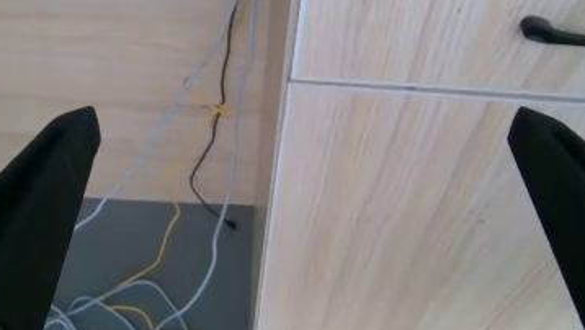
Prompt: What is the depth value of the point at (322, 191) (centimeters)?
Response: approximately 50.0 centimeters

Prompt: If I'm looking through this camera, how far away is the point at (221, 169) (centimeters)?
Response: approximately 126.7 centimeters

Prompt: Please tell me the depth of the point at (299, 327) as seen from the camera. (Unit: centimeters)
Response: approximately 73.0 centimeters

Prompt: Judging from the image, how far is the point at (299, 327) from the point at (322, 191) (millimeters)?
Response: approximately 298 millimeters

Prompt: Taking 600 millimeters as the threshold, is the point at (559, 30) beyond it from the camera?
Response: no

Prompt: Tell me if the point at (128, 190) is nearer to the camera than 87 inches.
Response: yes

